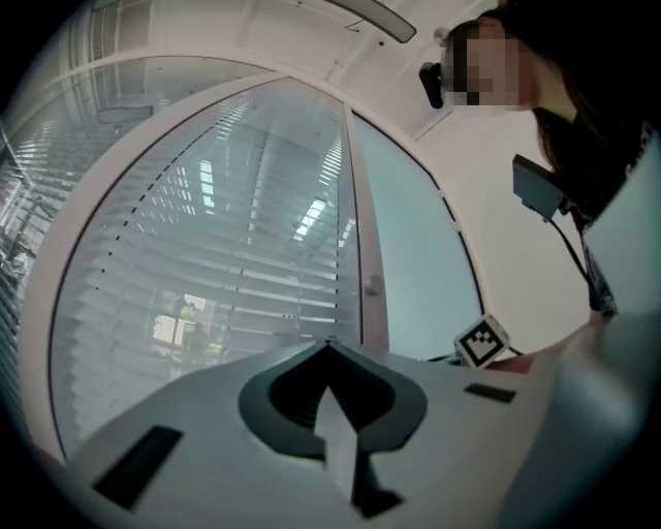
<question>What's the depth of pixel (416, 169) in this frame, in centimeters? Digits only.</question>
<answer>100.4</answer>
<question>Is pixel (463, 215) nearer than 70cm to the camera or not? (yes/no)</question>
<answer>no</answer>
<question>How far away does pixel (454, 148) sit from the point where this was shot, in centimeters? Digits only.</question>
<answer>124.4</answer>
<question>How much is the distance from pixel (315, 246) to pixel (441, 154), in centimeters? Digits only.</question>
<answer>217.6</answer>
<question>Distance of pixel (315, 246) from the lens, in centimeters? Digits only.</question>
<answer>23.9</answer>
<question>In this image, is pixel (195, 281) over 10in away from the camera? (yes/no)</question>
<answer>no</answer>
